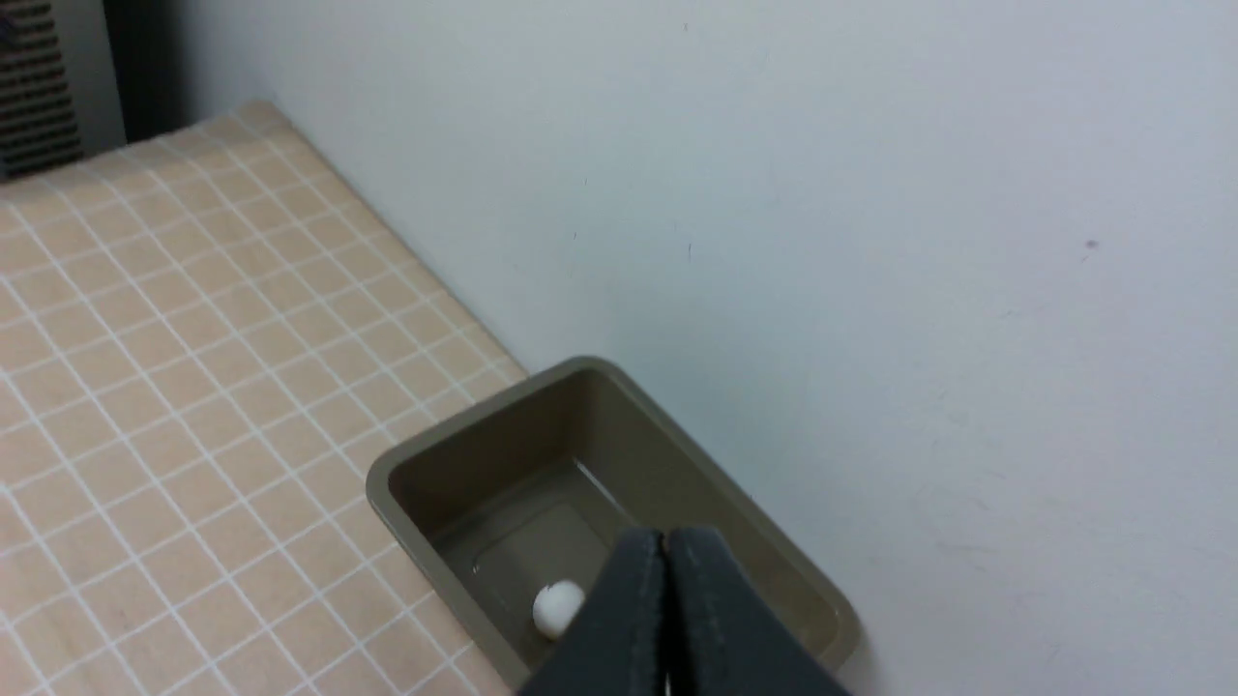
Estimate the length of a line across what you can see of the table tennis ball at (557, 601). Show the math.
Physical size ≈ 4.1 cm
Edges: (539, 631), (571, 581)
Apparent size = √((571 − 539)² + (631 − 581)²) = 59 px
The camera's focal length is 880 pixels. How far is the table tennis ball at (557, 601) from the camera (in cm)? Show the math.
Distance from the camera = focal length × physical size / apparent size = 880 × 4.1 / 59 = 61.2 cm
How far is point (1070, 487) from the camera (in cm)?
47.7
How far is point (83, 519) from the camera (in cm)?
60.9
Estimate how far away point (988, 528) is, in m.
0.53
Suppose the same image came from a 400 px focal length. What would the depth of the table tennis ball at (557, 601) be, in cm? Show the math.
Distance from the camera = focal length × physical size / apparent size = 400 × 4.1 / 59 = 27.8 cm
